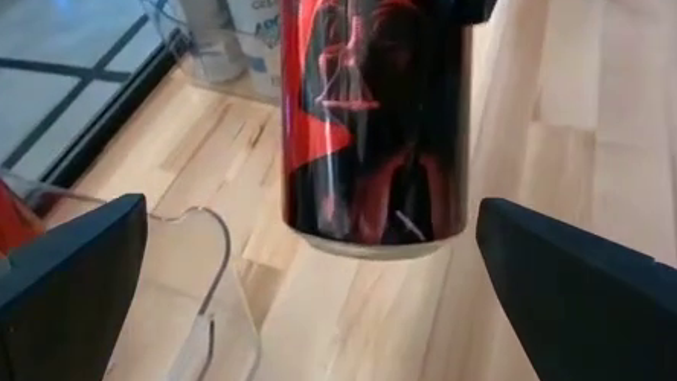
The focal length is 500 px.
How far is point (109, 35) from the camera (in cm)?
238.6
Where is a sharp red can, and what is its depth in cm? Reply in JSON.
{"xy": [375, 54], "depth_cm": 14.6}
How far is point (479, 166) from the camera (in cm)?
36.2
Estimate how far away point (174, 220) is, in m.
0.391
